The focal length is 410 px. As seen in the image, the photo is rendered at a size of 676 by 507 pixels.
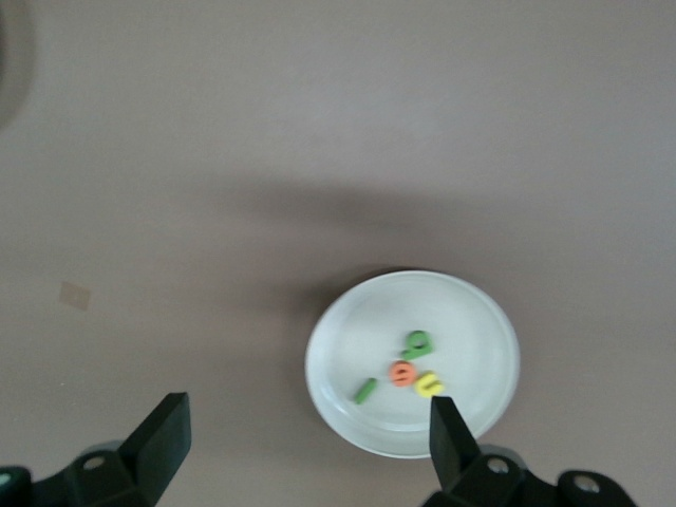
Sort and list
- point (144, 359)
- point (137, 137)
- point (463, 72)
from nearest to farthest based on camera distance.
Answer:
1. point (463, 72)
2. point (137, 137)
3. point (144, 359)

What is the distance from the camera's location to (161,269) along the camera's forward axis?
40.0cm

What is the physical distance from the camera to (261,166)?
37.2 centimetres

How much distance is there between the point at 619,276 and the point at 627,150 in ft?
0.379

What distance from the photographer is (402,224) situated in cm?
38.0

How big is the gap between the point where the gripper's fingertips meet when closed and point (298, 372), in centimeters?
26.6

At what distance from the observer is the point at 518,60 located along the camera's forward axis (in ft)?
1.124

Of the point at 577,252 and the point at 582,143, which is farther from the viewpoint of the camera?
the point at 577,252

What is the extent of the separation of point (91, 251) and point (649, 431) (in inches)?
23.39

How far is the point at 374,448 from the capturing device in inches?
16.26

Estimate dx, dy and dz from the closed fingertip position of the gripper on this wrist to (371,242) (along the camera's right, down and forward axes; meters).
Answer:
(0.039, -0.072, 0.221)

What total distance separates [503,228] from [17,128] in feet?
1.502

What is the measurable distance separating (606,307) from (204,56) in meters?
0.438

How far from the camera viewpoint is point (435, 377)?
411 millimetres

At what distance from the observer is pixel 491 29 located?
338 millimetres

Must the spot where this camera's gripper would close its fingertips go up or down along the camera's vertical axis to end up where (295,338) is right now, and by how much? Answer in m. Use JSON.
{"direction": "down", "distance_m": 0.024}

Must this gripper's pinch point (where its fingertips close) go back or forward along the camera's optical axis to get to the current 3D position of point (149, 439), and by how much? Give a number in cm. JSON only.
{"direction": "back", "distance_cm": 4.6}

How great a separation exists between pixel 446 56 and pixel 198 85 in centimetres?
21.6

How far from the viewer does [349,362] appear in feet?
1.347

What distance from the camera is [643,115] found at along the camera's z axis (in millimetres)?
349

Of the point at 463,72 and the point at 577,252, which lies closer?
the point at 463,72

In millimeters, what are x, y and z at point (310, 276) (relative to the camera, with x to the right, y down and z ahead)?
(-30, 20, 396)

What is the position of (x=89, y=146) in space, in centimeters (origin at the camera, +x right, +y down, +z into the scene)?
(-23.3, -10.1, 37.5)

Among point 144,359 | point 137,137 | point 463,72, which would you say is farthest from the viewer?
point 144,359

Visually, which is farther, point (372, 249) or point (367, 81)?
point (372, 249)

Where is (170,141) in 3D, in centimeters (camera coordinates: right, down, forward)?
(-15.5, -10.4, 37.0)

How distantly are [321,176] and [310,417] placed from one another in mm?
252
